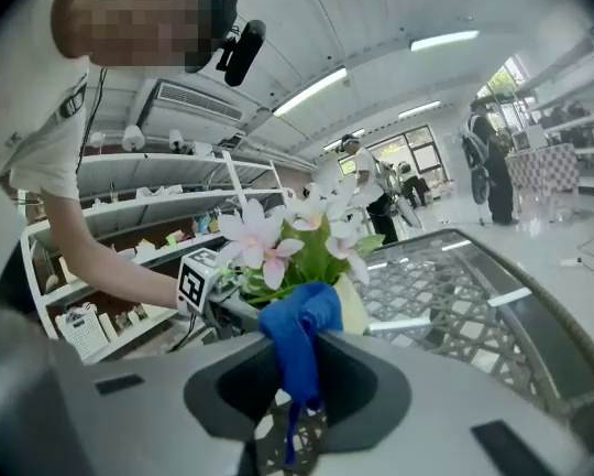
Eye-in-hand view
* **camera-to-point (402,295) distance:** 0.24 meters.
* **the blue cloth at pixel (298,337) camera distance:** 0.08 meters.
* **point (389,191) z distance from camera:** 1.51 meters.
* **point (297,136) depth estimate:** 3.89 meters.
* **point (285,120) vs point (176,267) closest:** Point (176,267).
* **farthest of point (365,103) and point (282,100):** Point (365,103).
